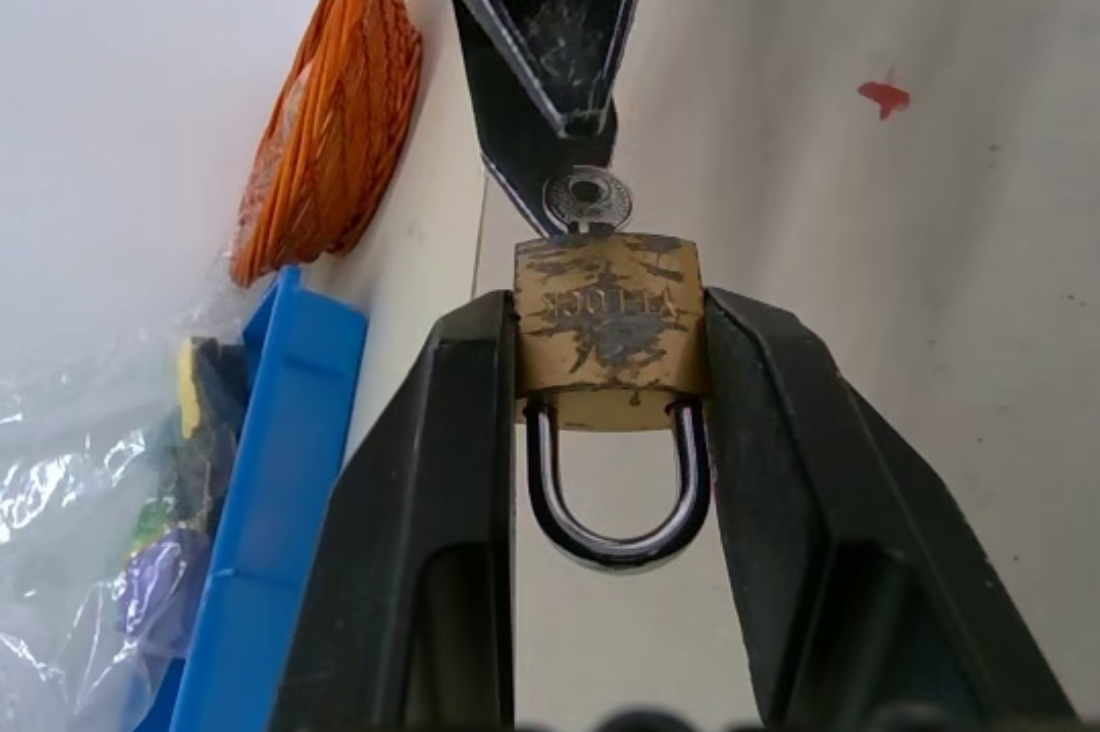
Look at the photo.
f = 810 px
**The key — how wide is it in reality (millimeters)? No need to be exact.**
11 millimetres.

**Find the distance between the brass padlock and the camera. Use millimeters. No need to be exact.**
91 millimetres.

**what is distance of the key to the camera
Use millimeters. No need to be exact.**
104 millimetres.

